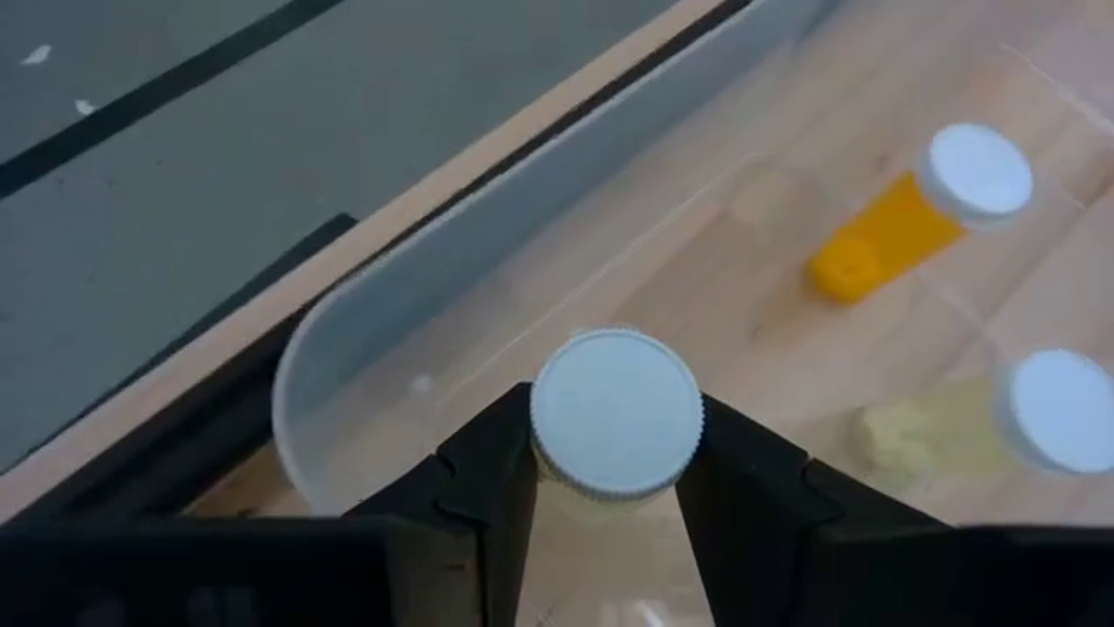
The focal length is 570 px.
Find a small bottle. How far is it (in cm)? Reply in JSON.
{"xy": [965, 192], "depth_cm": 13.1}
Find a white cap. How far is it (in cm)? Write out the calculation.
Position in the image: (617, 403)
Opposite edges: (531, 414), (702, 414)
Span in the image = 702 - 531 = 171 px
Real span ≈ 2.5 cm
Depth = focal length * real span / span in the image = 570 * 2.5 / 171 = 8.3 cm
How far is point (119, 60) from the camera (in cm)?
109.8
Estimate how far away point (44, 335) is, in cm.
93.7
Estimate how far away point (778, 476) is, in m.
0.069
